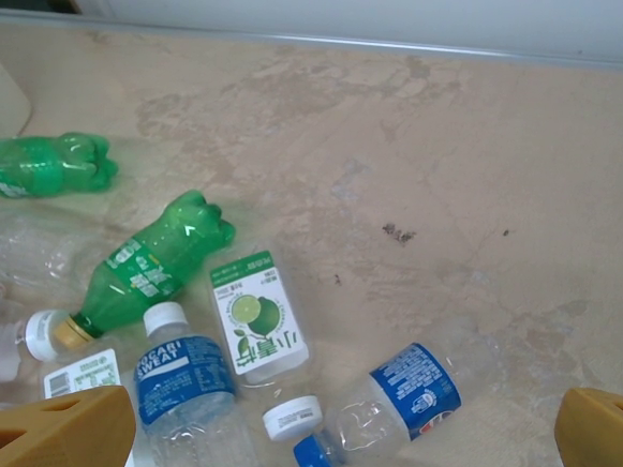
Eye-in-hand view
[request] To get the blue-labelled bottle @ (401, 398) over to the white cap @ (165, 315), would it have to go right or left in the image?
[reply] Left.
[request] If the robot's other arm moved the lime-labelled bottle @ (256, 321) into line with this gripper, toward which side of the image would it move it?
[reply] Right.
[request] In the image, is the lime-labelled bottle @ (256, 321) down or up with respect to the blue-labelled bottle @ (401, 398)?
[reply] Up.
